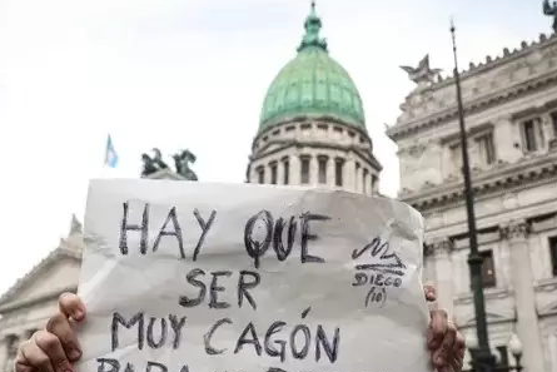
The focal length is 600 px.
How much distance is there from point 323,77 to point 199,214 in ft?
156

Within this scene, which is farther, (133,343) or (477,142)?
(477,142)

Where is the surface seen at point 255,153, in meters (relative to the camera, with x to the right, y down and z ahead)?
(-1.82, -2.50, 47.58)

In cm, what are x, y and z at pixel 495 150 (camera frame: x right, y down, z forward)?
(814, -127, 2401)

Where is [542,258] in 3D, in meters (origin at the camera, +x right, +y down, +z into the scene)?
(8.80, 2.48, 21.08)

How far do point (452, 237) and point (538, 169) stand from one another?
367cm

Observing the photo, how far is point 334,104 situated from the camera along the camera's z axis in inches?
1851

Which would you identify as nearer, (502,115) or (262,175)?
(502,115)

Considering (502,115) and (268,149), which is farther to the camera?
(268,149)

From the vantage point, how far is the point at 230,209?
2232mm

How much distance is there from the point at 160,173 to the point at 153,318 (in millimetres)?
43022

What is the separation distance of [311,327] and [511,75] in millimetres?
24639

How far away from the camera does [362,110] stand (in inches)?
1956

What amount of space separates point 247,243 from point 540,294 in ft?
67.4

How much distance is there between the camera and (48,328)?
185 centimetres

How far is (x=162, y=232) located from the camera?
2.17 m

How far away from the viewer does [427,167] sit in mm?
24961

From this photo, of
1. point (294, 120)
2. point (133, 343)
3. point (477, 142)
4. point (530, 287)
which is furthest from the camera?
point (294, 120)

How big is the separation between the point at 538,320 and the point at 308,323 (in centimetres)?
2020

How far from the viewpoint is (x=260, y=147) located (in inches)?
1857

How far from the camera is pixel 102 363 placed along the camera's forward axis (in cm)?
193

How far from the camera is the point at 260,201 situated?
225 centimetres

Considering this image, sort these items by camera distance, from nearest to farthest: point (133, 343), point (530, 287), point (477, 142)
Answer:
point (133, 343) < point (530, 287) < point (477, 142)
